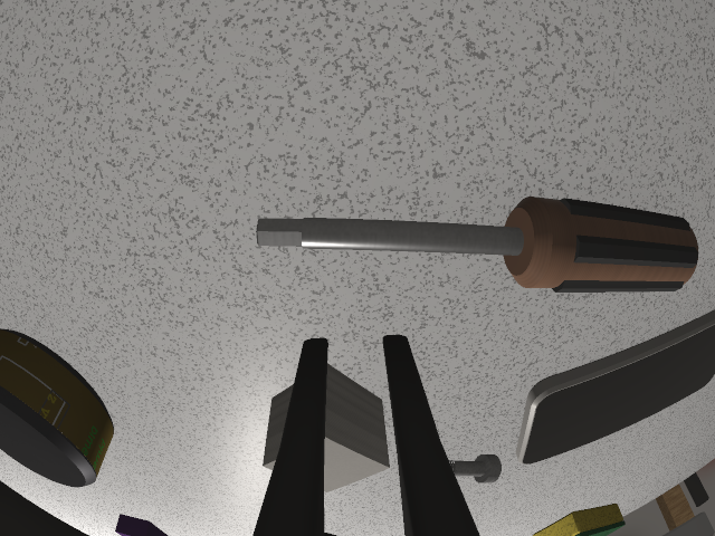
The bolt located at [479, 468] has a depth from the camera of 15 cm.
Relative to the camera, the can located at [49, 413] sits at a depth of 10 cm.
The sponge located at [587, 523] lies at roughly 25 cm from the camera.
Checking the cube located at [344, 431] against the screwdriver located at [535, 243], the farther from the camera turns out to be the cube.
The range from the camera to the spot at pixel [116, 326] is 11 cm.
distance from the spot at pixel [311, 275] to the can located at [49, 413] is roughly 12 cm
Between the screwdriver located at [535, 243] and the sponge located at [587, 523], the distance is 37 cm.
